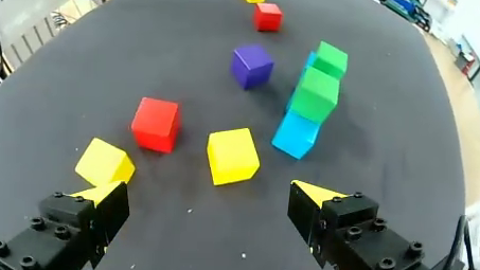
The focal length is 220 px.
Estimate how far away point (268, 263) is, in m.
0.131
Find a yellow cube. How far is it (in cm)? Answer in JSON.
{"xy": [232, 153], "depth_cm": 15.1}
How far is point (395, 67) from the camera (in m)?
0.294
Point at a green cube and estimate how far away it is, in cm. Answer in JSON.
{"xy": [317, 92], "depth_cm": 15.3}
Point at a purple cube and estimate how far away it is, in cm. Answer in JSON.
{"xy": [253, 65], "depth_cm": 20.7}
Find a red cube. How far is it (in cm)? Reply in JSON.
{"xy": [157, 118], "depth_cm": 16.3}
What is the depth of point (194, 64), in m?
0.244
